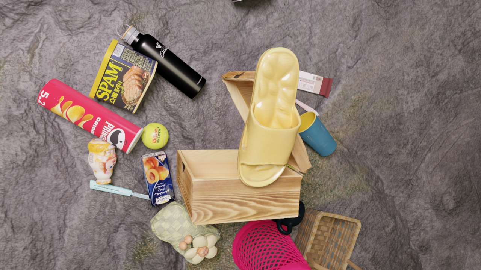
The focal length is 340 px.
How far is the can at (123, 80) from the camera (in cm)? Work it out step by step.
Opposite edges: (134, 50), (108, 103)
Real span across the line of sight ≈ 13.2 cm
Apparent span = sqrt((134 - 108)^2 + (103 - 50)^2) = 59 px
Depth = focal length * real span / apparent span = 340 * 13.2 / 59 = 76.1 cm
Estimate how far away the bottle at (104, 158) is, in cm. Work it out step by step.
Opposite edges: (100, 138), (101, 184)
Real span across the line of sight ≈ 11.0 cm
Apparent span = sqrt((101 - 100)^2 + (184 - 138)^2) = 46 px
Depth = focal length * real span / apparent span = 340 * 11.0 / 46 = 81.3 cm
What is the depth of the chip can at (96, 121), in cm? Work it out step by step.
Opposite edges: (41, 88), (136, 142)
Real span across the line of sight ≈ 24.6 cm
Apparent span = sqrt((136 - 41)^2 + (142 - 88)^2) = 109 px
Depth = focal length * real span / apparent span = 340 * 24.6 / 109 = 76.7 cm
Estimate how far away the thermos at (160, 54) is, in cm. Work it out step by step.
Opposite edges: (125, 30), (200, 91)
Real span across the line of sight ≈ 22.8 cm
Apparent span = sqrt((200 - 125)^2 + (91 - 30)^2) = 97 px
Depth = focal length * real span / apparent span = 340 * 22.8 / 97 = 79.9 cm
